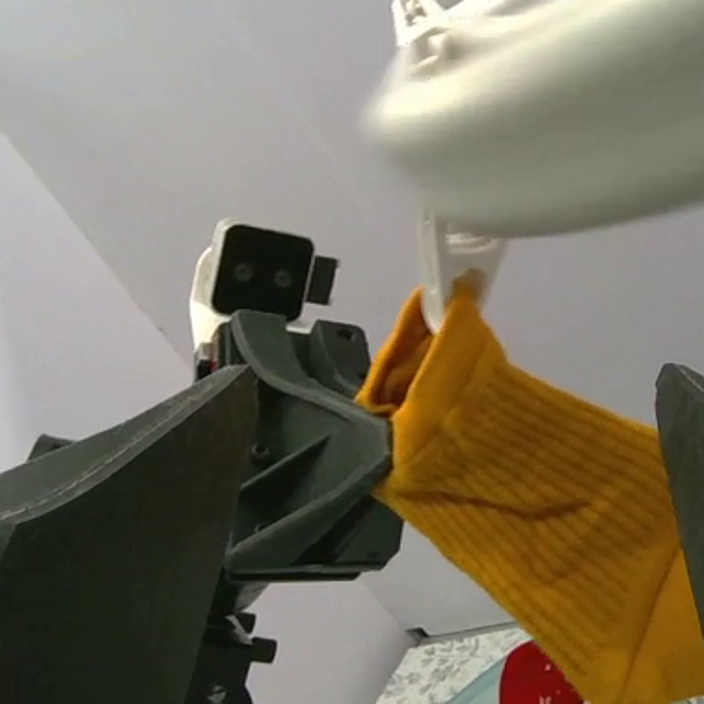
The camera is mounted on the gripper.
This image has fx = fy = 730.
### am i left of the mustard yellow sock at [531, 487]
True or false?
true

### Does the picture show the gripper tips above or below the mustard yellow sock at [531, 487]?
above

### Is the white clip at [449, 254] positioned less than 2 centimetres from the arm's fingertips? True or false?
false

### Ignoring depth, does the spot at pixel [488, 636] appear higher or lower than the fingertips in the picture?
lower

